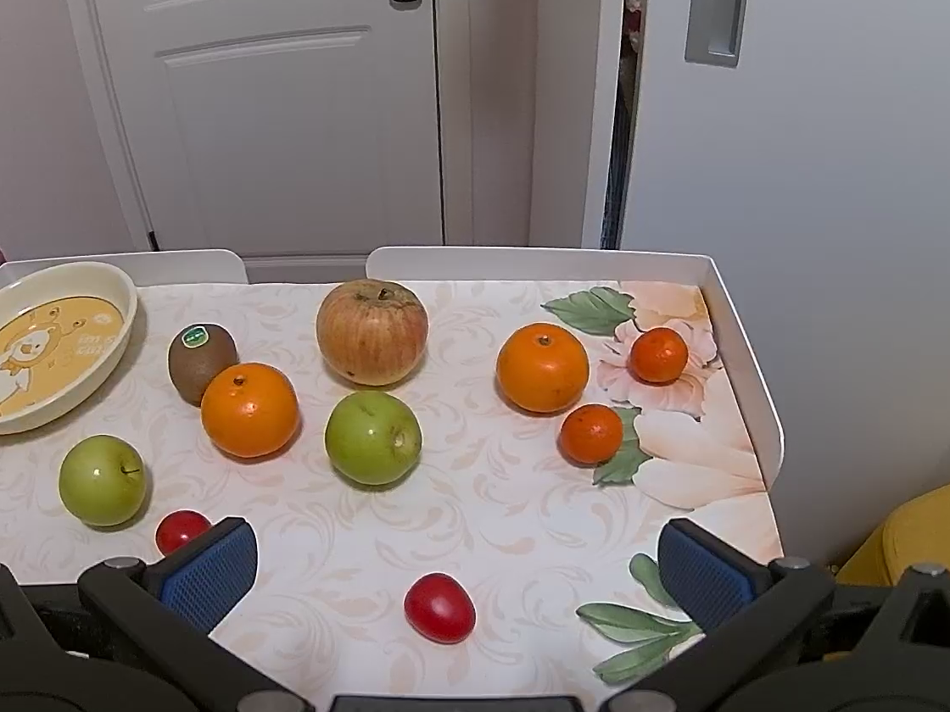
[request] Interpolating halfway from the big yellow-red apple @ (371, 333) toward the kiwi @ (202, 363), is the new point to the right or left of where you started?
[reply] Left.
[request] From the camera's view, which of the two is not the rightmost: the kiwi @ (202, 363) or the green apple @ (371, 439)?
[reply] The kiwi.
[request] Which of the red tomato @ (439, 606) or the kiwi @ (202, 363) survives longer if the picture is cropped upward from its bottom?
[reply] The kiwi.
[request] If the screen darkens row by row starting at the top, which of the kiwi @ (202, 363) or the red tomato @ (439, 606) goes dark first?
[reply] The kiwi.
